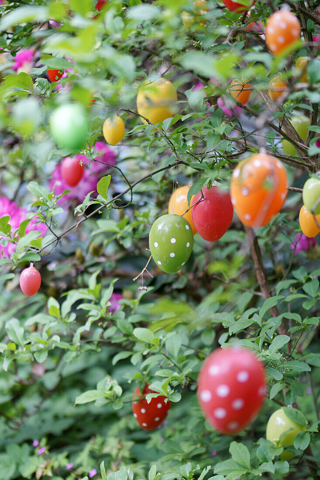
Tell me if the orange egg with white polka dots at pixel x=258, y=188 would slide into a 0.11 m opening without touching the sides. Answer: yes
Judging by the image, how wide do you think the red egg at pixel x=232, y=389 is? Round it. Answer: 0.04 m
the green egg with white polka dots at pixel x=170, y=242, width
Round it. Answer: 0.05 m
Of the two, the green egg with white polka dots at pixel x=170, y=242 and the orange egg with white polka dots at pixel x=258, y=188, which is closest to the camera? Answer: the orange egg with white polka dots
